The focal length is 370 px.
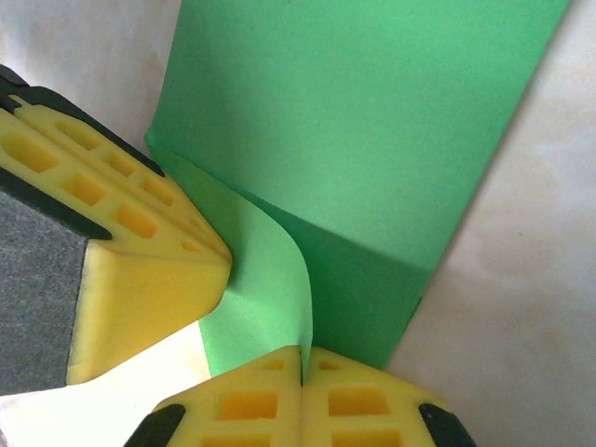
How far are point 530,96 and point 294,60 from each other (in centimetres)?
5.2

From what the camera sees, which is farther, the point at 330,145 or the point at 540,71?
the point at 330,145

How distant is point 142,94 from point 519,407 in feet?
0.437

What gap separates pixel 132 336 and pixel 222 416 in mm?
28

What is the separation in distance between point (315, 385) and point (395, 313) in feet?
0.077

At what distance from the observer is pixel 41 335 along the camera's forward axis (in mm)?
70

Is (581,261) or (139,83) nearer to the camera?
(581,261)

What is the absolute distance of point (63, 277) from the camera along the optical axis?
6.6 centimetres

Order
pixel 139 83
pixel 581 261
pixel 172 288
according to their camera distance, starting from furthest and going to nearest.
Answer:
pixel 139 83 > pixel 172 288 > pixel 581 261

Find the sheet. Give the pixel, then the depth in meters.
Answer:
(372, 121), 0.080 meters

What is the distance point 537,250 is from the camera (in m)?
0.065

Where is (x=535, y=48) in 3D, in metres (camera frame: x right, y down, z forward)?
(0.041, -0.031, 0.063)

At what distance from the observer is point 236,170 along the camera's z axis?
0.102 meters

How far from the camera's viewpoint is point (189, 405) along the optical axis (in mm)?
64

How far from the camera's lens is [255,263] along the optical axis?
0.319ft

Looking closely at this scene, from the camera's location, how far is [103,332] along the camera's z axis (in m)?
0.073

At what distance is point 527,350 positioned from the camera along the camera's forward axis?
0.221 ft

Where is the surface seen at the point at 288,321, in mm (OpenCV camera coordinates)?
(-3, 24, 93)
